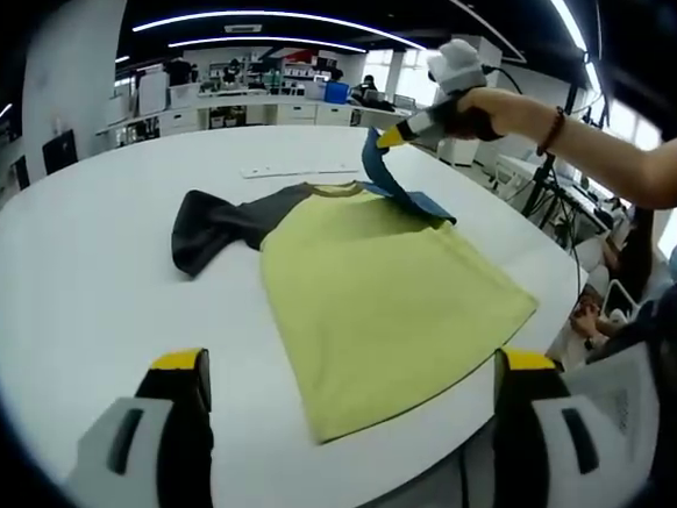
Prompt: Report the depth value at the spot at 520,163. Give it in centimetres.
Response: 178.5 cm

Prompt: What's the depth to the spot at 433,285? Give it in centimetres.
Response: 31.5 cm

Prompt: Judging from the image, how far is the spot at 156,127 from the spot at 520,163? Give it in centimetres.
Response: 347.4 cm

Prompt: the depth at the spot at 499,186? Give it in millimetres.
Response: 2495 mm

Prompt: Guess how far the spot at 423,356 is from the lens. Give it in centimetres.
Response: 23.1 cm

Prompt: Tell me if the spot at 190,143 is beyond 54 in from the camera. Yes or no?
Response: No

